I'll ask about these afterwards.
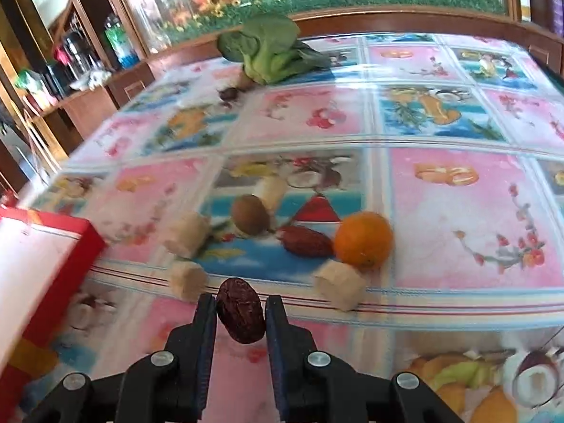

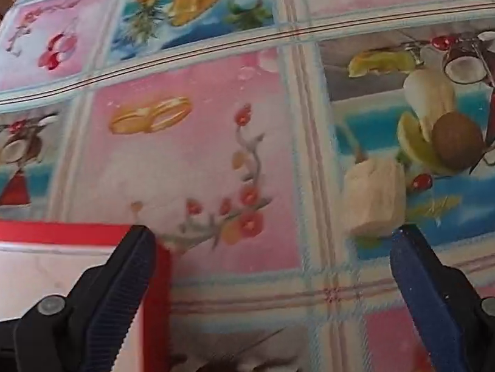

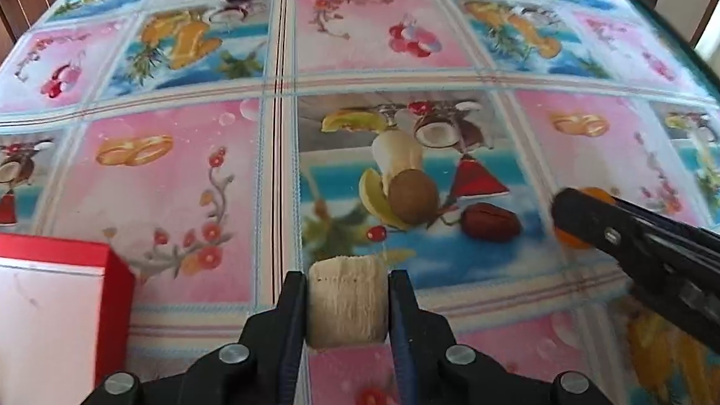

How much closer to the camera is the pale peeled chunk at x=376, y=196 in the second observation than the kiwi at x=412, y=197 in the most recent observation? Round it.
3 centimeters
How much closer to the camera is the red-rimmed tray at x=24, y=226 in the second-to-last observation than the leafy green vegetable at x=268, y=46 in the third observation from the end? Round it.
19 centimeters
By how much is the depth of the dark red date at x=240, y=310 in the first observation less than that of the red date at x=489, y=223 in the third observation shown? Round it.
5 centimeters
